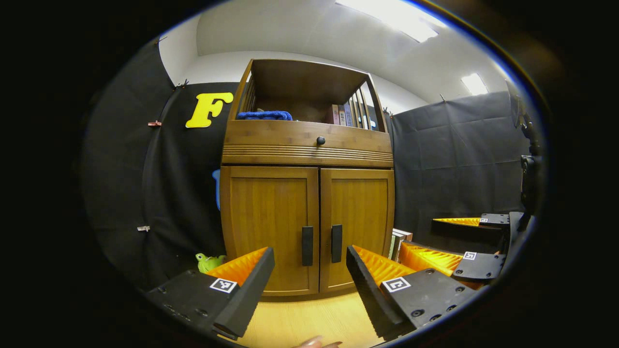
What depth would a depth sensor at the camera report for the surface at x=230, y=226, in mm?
375 mm or so.
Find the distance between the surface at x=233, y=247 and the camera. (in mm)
Looks like 372 mm.
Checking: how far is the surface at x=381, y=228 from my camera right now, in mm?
471 mm.
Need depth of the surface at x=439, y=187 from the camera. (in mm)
I'd estimate 840 mm.
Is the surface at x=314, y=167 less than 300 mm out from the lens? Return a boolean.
false
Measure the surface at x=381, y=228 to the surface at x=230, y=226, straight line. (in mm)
It comes to 486 mm.
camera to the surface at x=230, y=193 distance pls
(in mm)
The camera is 388 mm from the surface at x=230, y=193.
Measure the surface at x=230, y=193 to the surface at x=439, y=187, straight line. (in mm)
My estimate is 1271 mm.
